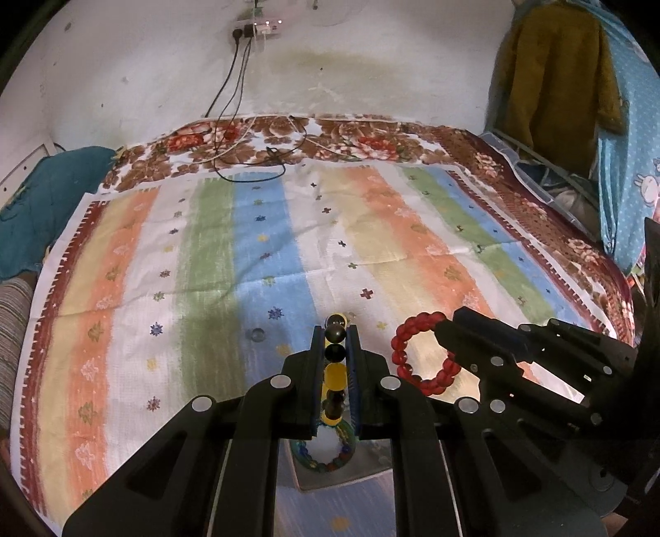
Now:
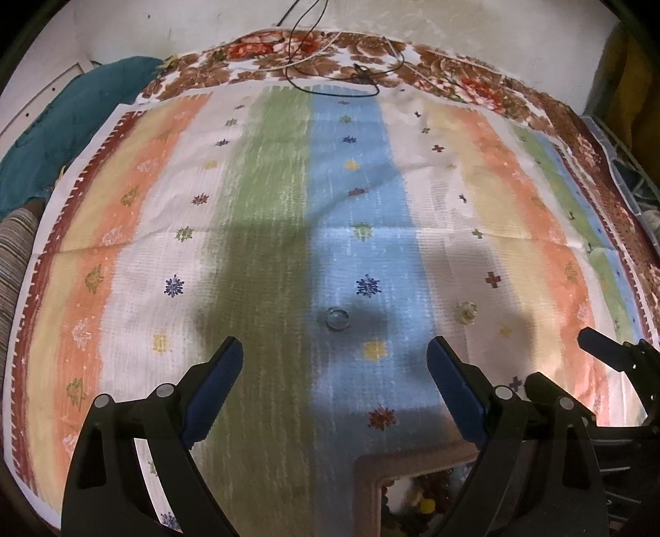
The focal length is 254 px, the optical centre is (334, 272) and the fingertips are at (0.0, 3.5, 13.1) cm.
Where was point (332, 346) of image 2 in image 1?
[256, 350]
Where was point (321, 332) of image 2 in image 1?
[249, 343]
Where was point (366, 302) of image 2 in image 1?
[275, 322]
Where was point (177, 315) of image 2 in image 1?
[161, 346]
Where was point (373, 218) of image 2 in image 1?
[276, 271]
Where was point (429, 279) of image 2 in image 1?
[315, 302]
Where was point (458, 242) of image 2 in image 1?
[337, 275]
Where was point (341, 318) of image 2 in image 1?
[260, 334]
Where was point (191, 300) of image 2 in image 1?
[169, 336]
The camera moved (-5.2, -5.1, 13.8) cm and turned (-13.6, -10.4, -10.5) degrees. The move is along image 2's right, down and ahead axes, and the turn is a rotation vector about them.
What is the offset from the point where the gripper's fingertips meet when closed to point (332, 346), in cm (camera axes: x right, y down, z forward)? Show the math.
Match in image 1: (256, 350)
Lens distortion: small
With the camera's turn undone = (256, 350) rotated by (13.6, 10.4, 10.5) degrees = (300, 276)
Shift in y = 276 - 346 = -70 px
Pixels from centre = 276 - 272 = 4 px
Depth = (focal length · move down - pixels from centre · move ahead) / shift = (254 · (-5.1) - 4 · 13.8) / (-70) = (-1295.4 - 55.2) / (-70) = -1350.6 / (-70) = 19.3 cm
Right of the camera ≈ -0.2 cm
Down from the camera ≈ 5.8 cm
From the fingertips = (right, down, depth) - fingertips = (-0.2, 5.8, 19.3) - (0.0, 3.5, 13.1) = (-0.2, 2.3, 6.2) cm
Between the fingers? no
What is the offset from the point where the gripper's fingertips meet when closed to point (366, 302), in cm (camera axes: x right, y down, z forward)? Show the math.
Match in image 1: (275, 322)
Lens distortion: small
With the camera's turn undone = (275, 322) rotated by (13.6, 10.4, 10.5) degrees = (320, 254)
Shift in y = 254 - 302 = -48 px
Pixels from centre = 254 - 272 = -18 px
Depth = (focal length · move down - pixels from centre · move ahead) / shift = (254 · (-5.1) - (-18) · 13.8) / (-48) = (-1295.4 - (-248.4)) / (-48) = -1047 / (-48) = 21.8 cm
Right of the camera = (x - centre x) · depth / focal length = (366 - 334) · 21.8 / 254 = 2.7 cm
Down from the camera = (y - centre y) · depth / focal length = (302 - 272) · 21.8 / 254 = 2.6 cm
From the fingertips = (right, down, depth) - fingertips = (2.7, 2.6, 21.8) - (0.0, 3.5, 13.1) = (2.7, -0.9, 8.7) cm
Between the fingers? no
